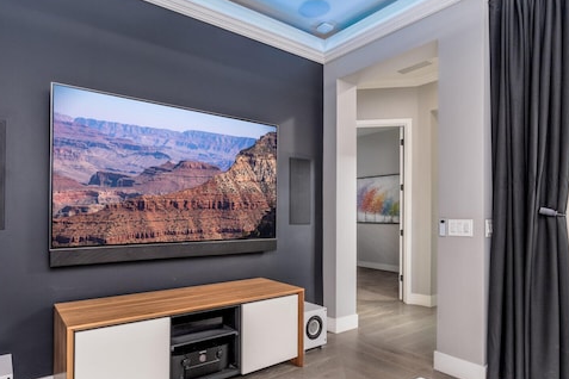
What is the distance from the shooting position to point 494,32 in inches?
108

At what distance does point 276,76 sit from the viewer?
3.49 meters

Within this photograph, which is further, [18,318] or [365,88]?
[365,88]

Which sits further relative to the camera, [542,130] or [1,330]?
[542,130]

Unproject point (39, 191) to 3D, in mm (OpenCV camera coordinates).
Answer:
(-1518, 10, 2135)

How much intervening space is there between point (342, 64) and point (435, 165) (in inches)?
82.0

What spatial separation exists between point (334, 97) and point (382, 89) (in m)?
1.60

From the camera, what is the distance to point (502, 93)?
8.70 feet

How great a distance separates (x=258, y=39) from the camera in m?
3.35

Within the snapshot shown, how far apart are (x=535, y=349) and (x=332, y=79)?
2.77 metres

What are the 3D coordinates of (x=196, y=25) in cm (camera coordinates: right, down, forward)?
(-72, -131, 294)

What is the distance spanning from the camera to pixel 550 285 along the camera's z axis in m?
2.38

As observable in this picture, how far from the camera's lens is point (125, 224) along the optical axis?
94.5 inches

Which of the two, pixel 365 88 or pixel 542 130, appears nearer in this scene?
pixel 542 130

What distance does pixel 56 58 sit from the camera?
225 centimetres

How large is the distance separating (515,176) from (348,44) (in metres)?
1.88

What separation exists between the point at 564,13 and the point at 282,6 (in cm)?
195

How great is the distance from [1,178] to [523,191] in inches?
128

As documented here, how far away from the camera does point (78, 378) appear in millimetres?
1768

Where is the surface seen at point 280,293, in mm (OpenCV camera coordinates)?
(-35, 772, 2672)

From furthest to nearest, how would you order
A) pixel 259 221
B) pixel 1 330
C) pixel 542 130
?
1. pixel 259 221
2. pixel 542 130
3. pixel 1 330

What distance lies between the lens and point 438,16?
2960 millimetres

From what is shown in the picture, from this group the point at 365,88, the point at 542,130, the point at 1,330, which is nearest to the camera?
the point at 1,330
